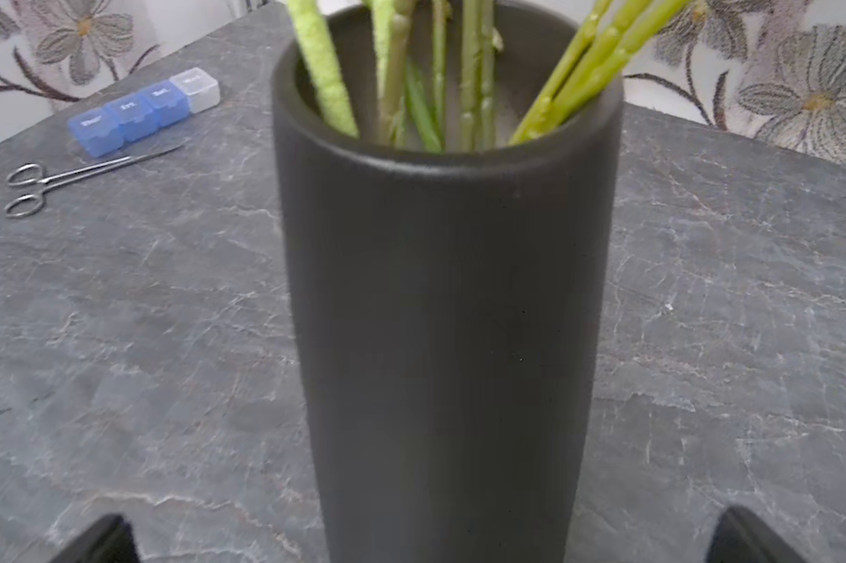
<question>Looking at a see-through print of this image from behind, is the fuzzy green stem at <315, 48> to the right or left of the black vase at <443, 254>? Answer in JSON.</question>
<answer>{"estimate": "right"}</answer>
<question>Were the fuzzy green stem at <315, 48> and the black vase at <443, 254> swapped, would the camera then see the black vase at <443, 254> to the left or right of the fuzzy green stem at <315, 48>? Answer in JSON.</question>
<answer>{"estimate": "left"}</answer>
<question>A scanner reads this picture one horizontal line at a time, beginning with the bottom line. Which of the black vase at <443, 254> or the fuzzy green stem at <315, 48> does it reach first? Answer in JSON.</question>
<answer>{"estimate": "the black vase"}</answer>
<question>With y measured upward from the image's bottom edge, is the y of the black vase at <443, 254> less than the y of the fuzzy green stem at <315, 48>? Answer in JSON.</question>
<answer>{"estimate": "yes"}</answer>
